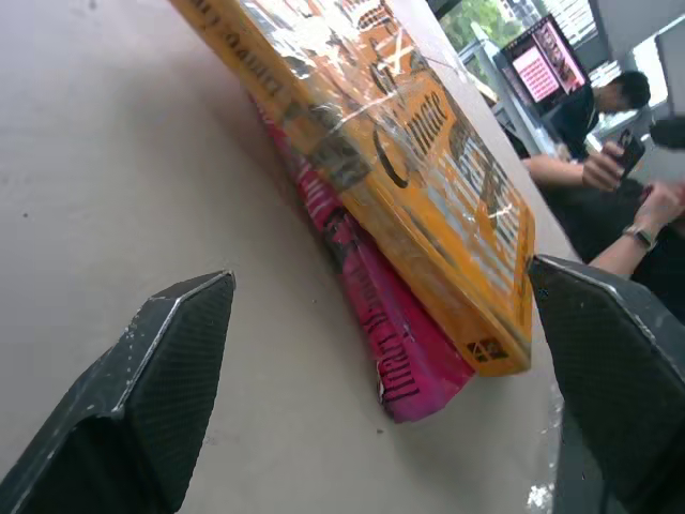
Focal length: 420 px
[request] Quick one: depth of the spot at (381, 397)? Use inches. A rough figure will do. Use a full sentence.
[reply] The camera sees the spot at (381, 397) at a depth of 6in.
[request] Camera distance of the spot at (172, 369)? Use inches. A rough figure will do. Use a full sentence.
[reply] The distance between the camera and the spot at (172, 369) comes out to 3in.
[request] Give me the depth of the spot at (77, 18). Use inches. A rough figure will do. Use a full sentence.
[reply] The spot at (77, 18) has a depth from the camera of 6in.
